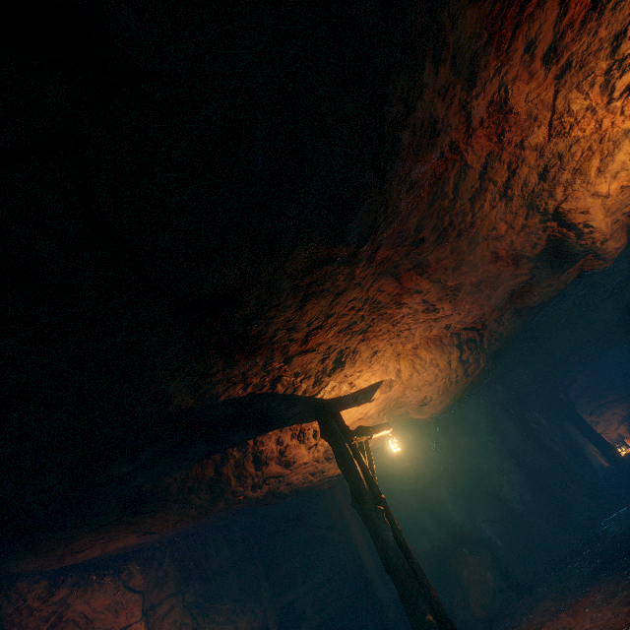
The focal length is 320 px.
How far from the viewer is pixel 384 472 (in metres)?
10.8

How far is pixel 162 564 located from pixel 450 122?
43.3 feet

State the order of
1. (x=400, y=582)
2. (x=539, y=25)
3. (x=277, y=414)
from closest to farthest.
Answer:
1. (x=539, y=25)
2. (x=400, y=582)
3. (x=277, y=414)

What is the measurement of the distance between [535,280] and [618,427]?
17.5 metres

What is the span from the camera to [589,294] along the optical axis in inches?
393

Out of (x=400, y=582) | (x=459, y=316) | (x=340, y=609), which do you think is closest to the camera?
(x=400, y=582)

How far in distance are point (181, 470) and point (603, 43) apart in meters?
8.36

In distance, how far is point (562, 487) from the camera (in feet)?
37.1

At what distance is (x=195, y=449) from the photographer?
218 inches

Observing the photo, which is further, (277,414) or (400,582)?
(277,414)

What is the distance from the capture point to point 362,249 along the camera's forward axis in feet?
13.1

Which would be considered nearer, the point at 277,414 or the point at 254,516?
the point at 277,414

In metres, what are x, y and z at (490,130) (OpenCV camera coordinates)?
(2.26, -2.37, 4.05)

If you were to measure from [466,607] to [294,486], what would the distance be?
5.18 meters

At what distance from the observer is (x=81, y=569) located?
26.4ft

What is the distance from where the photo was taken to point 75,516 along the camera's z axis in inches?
189

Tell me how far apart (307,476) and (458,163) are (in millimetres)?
7751

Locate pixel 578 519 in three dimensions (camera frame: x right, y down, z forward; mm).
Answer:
(9045, 7016, 10820)

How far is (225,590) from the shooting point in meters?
10.7

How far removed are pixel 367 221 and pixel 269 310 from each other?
1.55 meters

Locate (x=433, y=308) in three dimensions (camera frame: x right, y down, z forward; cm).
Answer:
(237, -13, 630)

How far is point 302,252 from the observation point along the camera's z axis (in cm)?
337
